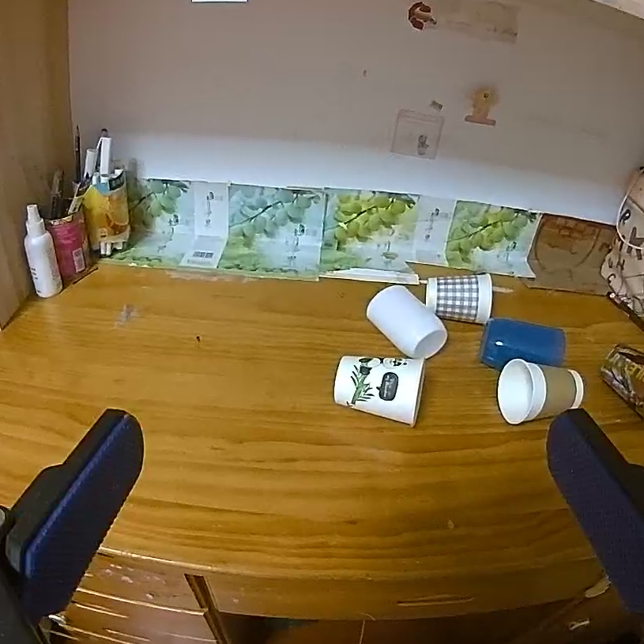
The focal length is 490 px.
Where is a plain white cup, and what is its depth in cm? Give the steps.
Position in the image: (407, 321)
Endpoints: (377, 293), (438, 351)
Size in the image = √((438 − 377)² + (351 − 293)²) = 84 px
Actual size ≈ 10.3 cm
Depth = focal length × actual size ÷ size in the image = 490 × 10.3 ÷ 84 = 60.1 cm
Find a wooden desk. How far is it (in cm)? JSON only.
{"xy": [221, 457], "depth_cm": 43.2}
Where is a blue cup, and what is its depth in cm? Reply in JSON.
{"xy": [523, 344], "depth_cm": 54.6}
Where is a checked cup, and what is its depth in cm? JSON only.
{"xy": [460, 297], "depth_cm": 62.1}
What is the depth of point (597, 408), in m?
0.53
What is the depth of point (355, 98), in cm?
67.5
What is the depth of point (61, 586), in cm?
6.4
